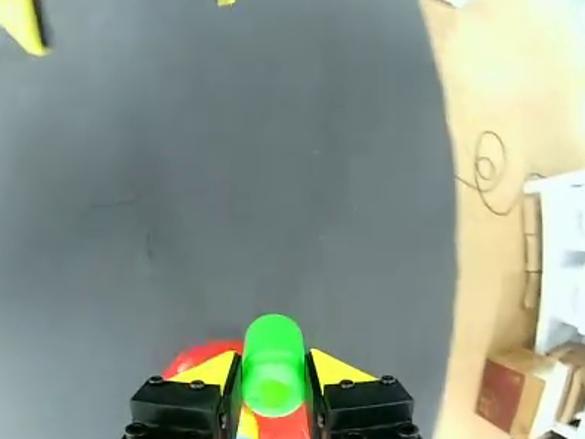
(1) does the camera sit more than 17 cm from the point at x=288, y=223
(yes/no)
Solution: Yes
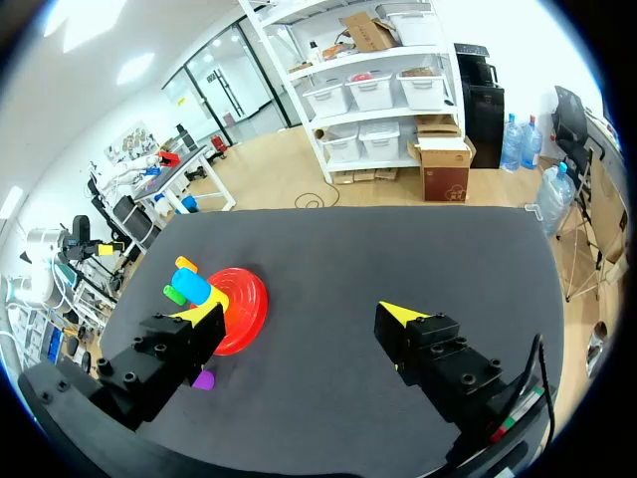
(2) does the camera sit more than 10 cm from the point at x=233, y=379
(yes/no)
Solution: Yes
